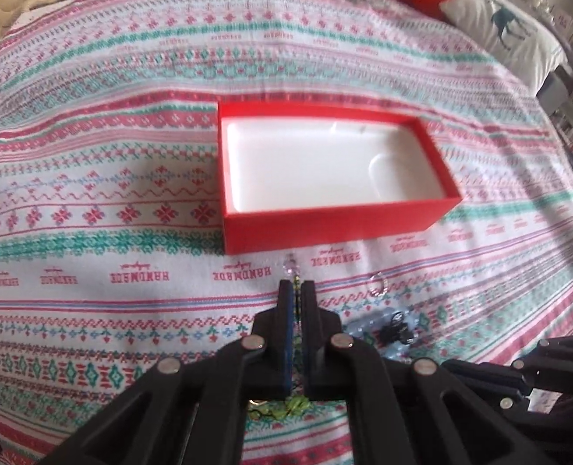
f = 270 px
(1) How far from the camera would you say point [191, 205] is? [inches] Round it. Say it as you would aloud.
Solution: eight inches
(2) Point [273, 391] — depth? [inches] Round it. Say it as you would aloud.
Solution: three inches
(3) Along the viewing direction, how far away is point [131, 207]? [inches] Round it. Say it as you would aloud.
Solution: seven inches
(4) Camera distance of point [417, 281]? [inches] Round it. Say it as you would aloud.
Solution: eight inches
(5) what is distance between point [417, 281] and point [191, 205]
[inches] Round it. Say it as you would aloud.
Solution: seven inches
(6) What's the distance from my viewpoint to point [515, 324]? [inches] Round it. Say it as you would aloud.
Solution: eight inches
